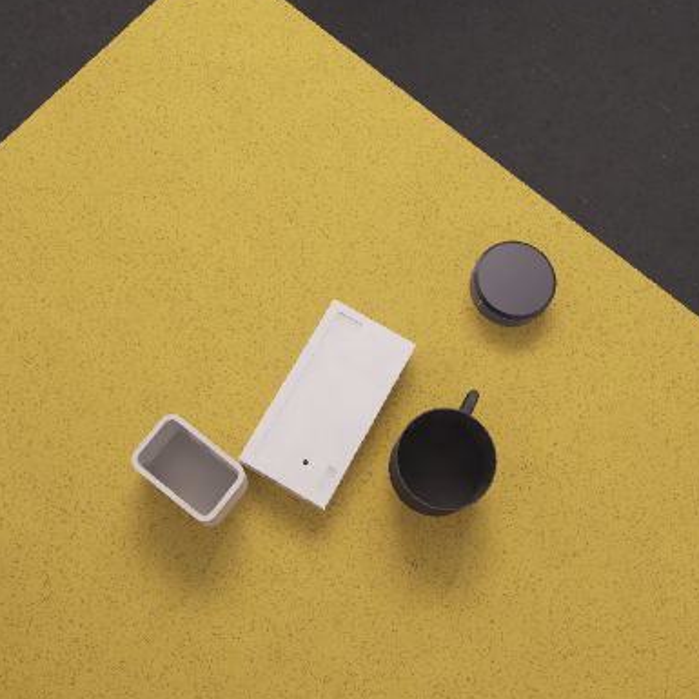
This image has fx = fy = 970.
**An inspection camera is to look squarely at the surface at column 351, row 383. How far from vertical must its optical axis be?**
0°

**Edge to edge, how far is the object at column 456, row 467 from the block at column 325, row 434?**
3cm

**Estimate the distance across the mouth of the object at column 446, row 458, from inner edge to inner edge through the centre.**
9cm

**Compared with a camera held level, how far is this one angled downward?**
76°

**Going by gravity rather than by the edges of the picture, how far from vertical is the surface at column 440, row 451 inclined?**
90°

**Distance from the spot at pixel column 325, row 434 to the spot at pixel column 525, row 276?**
26cm

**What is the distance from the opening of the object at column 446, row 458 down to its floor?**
7cm

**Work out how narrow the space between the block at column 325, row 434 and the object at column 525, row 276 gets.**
8cm

